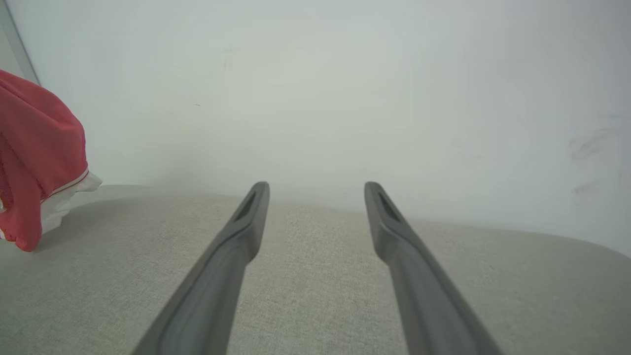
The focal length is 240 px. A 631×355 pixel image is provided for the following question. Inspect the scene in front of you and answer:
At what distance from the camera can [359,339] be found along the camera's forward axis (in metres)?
0.224

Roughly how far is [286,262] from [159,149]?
59.6 centimetres

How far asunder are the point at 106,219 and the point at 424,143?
0.624 meters

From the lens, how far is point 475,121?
0.452m

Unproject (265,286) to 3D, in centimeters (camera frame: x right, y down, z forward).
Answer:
(-5.7, 13.1, 28.0)

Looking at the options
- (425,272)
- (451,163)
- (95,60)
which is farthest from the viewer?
(95,60)

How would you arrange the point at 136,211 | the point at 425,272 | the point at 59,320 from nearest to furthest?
the point at 425,272, the point at 59,320, the point at 136,211

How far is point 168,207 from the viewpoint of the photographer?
457mm

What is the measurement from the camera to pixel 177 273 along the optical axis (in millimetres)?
301

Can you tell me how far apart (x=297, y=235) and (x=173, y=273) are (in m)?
0.171

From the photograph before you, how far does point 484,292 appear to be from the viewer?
26.7 cm

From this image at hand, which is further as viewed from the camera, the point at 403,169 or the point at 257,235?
the point at 403,169

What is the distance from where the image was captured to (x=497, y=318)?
237 millimetres

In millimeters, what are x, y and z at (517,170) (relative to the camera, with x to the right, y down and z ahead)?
(406, -8, 467)

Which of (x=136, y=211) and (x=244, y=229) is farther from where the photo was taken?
(x=136, y=211)

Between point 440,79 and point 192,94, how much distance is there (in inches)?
22.00

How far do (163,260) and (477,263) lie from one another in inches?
16.63

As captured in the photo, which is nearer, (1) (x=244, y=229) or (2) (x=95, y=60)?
(1) (x=244, y=229)

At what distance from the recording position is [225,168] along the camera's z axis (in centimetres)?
65.8

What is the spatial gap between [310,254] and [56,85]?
97.4 cm

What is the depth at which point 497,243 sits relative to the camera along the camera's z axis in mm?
349

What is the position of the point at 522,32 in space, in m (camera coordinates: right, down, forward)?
(0.345, -0.236, 0.378)

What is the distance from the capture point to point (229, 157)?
0.637m
